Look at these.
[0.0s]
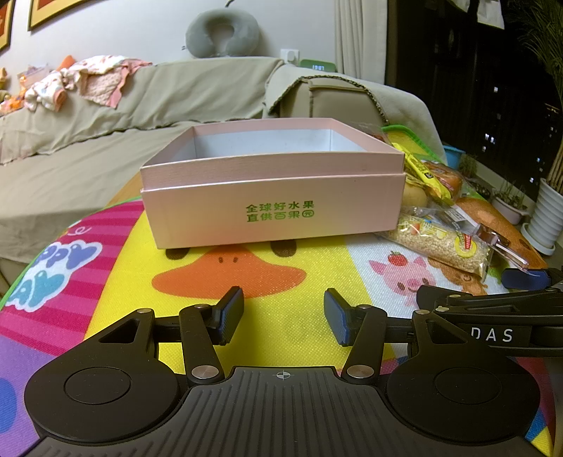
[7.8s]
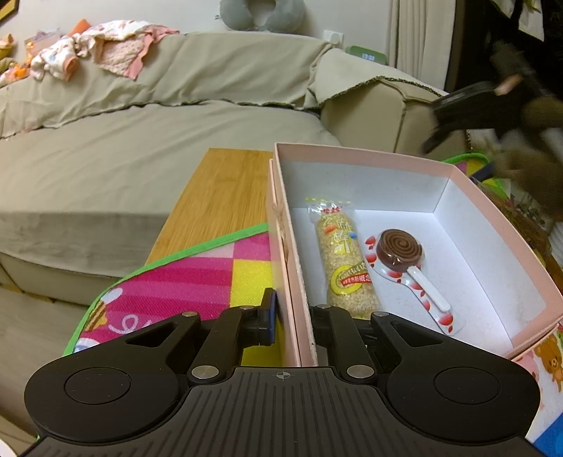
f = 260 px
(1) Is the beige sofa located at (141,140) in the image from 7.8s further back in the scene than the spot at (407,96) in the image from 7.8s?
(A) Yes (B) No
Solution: A
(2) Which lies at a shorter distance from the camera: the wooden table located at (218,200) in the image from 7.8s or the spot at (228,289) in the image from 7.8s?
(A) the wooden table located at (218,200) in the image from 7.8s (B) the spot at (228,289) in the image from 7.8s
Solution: B
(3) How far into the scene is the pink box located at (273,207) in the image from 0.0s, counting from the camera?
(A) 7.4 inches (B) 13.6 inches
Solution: A
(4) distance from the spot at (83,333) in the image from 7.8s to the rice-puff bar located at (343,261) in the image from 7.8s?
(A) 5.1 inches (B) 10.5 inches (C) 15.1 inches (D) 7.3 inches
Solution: D
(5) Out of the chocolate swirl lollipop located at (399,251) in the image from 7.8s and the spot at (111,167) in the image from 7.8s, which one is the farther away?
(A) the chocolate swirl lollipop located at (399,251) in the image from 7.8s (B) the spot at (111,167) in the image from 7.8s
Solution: B
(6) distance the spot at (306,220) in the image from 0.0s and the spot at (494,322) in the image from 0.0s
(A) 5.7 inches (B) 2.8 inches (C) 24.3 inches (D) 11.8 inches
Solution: A
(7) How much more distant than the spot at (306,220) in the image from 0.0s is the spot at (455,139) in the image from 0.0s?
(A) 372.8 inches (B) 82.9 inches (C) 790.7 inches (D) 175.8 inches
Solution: B
